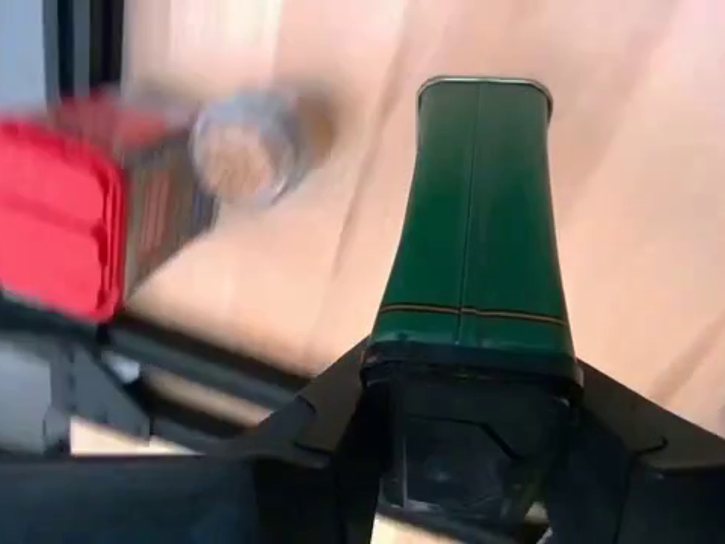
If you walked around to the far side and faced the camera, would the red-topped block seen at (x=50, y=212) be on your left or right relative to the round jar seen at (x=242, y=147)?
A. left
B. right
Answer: B.
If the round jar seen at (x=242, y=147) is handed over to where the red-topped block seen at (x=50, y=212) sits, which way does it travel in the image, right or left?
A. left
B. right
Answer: A.
